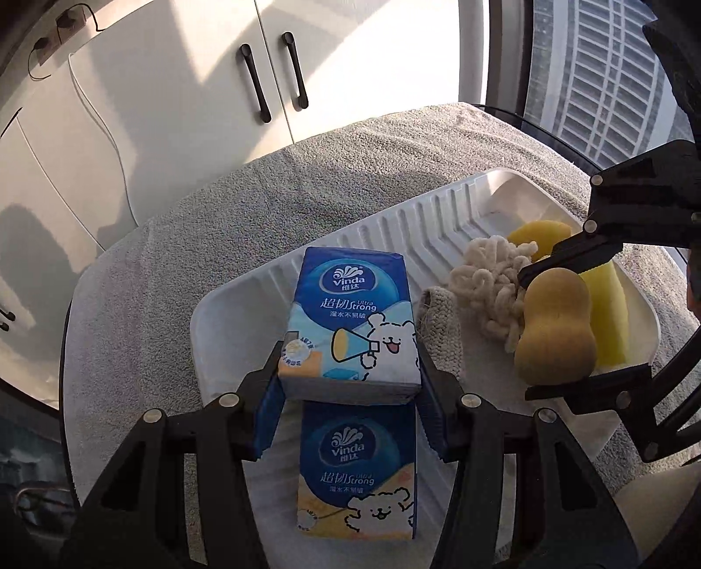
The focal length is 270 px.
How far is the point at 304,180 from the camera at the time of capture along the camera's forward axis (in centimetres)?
26.0

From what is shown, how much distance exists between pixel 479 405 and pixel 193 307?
20.0 cm

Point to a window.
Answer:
(614, 79)

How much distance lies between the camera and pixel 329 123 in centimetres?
39.5

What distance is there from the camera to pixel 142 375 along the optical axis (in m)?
0.156

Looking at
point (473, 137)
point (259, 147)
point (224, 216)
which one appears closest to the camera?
point (224, 216)

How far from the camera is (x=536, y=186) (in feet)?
0.569

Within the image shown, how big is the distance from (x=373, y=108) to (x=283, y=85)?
16.8 cm

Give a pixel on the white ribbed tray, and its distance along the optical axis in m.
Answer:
[394, 228], 0.177 m

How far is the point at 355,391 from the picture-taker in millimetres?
92

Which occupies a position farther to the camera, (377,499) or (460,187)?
(460,187)

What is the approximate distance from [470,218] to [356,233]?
0.099 meters

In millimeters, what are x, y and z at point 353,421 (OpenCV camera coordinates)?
(2, 61, 105)

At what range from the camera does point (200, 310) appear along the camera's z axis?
0.146 metres

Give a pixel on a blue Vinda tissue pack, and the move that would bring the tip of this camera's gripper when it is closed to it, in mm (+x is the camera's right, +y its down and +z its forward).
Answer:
(353, 320), offset (2, -19, -26)

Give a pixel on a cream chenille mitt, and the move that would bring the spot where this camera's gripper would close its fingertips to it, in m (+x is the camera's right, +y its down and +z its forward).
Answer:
[491, 285], offset (0.075, -0.032, -0.003)

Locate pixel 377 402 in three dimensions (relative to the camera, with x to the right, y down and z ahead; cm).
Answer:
(1.2, 5.0, 10.1)

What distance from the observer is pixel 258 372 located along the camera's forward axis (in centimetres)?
9.2

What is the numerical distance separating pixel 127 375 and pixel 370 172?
293mm

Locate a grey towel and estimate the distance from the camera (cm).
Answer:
(263,210), 24.2 cm

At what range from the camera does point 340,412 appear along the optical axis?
108mm

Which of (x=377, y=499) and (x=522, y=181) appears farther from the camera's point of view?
(x=522, y=181)
